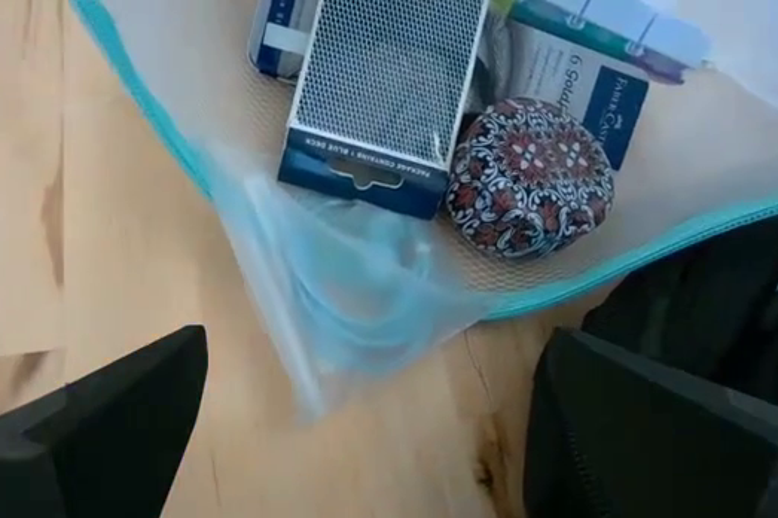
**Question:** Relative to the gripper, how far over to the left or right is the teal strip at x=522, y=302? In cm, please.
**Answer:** right 6.2 centimetres

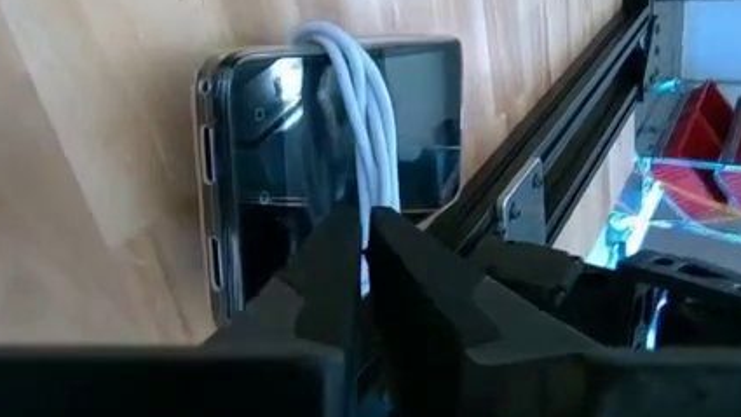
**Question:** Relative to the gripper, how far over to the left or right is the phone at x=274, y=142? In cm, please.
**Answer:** left 2.1 centimetres

